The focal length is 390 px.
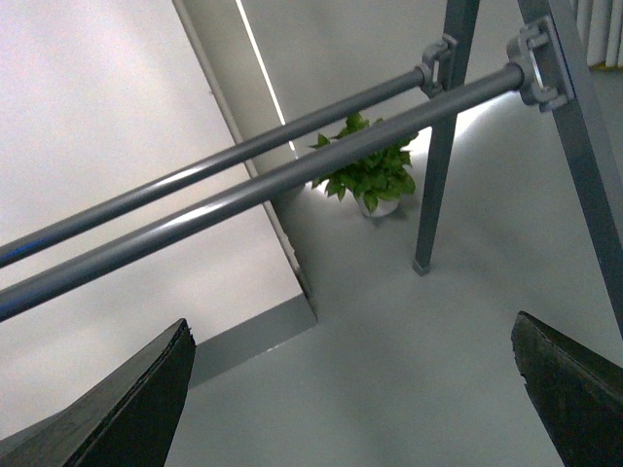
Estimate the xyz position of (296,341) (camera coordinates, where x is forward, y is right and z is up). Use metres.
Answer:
(1.063, -0.043, -0.284)

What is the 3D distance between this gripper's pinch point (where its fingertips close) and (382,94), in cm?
51.2

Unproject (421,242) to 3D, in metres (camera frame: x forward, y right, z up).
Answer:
(1.012, 0.284, -0.011)

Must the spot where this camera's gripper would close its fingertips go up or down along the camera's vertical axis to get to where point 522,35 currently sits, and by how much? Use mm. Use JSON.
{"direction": "up", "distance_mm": 234}

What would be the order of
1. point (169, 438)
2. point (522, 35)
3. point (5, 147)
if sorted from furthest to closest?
point (5, 147) > point (522, 35) > point (169, 438)

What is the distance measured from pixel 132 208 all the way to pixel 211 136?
0.31 m

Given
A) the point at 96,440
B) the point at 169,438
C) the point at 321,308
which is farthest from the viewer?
the point at 321,308

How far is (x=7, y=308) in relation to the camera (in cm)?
32.7

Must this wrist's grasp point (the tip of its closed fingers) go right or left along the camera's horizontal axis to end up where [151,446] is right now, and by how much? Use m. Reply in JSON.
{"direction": "left", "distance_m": 0.041}

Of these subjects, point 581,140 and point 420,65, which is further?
point 420,65

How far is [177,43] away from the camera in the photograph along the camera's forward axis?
0.69 metres

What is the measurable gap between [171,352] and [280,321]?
3.225ft

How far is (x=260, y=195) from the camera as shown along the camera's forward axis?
359 millimetres

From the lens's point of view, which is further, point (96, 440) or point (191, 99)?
point (191, 99)

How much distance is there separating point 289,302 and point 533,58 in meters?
0.77

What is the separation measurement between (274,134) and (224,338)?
2.118 feet

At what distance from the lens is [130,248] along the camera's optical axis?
0.34m

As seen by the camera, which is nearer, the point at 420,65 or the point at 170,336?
the point at 170,336

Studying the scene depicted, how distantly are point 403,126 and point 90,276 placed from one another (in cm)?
32.3

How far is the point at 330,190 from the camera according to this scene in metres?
1.40

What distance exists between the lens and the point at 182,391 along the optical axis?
3.59 inches

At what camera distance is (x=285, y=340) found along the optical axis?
42.41 inches

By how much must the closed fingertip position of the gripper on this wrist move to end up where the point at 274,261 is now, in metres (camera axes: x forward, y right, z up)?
(0.859, -0.102, -0.034)

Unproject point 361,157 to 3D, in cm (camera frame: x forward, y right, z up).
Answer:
(37.9, 4.8, 8.0)

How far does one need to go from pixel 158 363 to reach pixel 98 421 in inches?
0.65

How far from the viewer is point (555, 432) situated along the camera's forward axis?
85 mm

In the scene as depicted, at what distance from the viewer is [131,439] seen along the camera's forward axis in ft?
0.23
